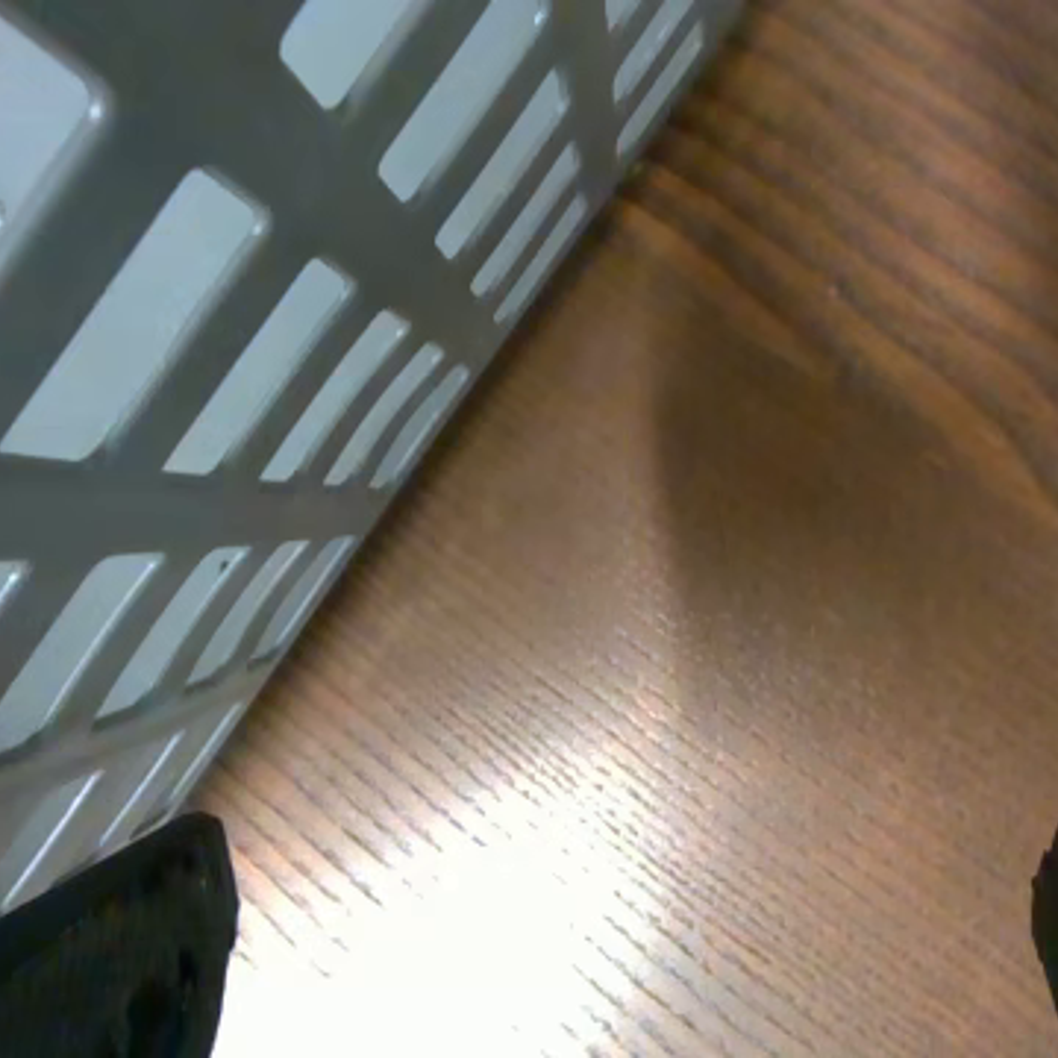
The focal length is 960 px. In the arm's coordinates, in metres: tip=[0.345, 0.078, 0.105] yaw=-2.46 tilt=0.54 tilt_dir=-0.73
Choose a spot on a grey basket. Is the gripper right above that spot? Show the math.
Grey basket: at (124, 180)
Going straight down, the gripper lands at: (674, 726)
Offset right in the picture: about -0.042 m
Offset up in the picture: about 0.062 m
Picture right, in the arm's axes = (cos(yaw), sin(yaw)) = (cos(-2.46), sin(-2.46)) = (-0.777, -0.630)
Picture up, in the arm's axes = (-sin(yaw), cos(yaw)) = (0.630, -0.777)
Move = offset right * picture right + offset up * picture up = -0.042 * (-0.777, -0.630) + 0.062 * (0.630, -0.777) = (0.072, -0.022) m
New position = tip + move = (0.345, 0.078) + (0.072, -0.022) = (0.417, 0.056) m
Length of the move = sqrt(0.072^2 + (-0.022)^2) = 0.075 m
Lined up (within 0.02 m)? 0.075 >= 0.02, so no
